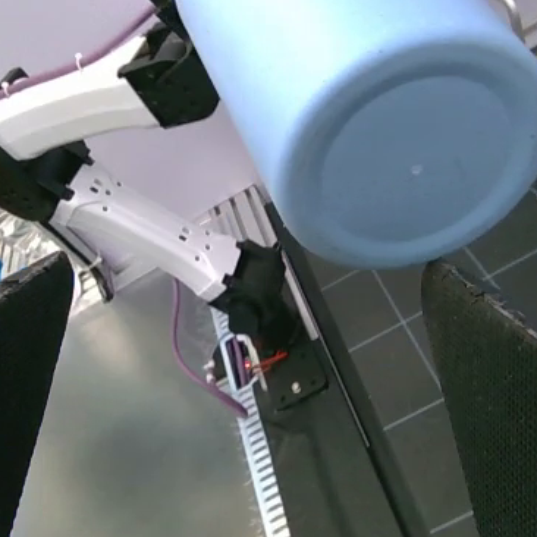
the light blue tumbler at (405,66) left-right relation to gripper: right
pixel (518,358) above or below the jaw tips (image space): below
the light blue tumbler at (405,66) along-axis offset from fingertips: 1.1 centimetres
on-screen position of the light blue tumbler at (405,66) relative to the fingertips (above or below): above
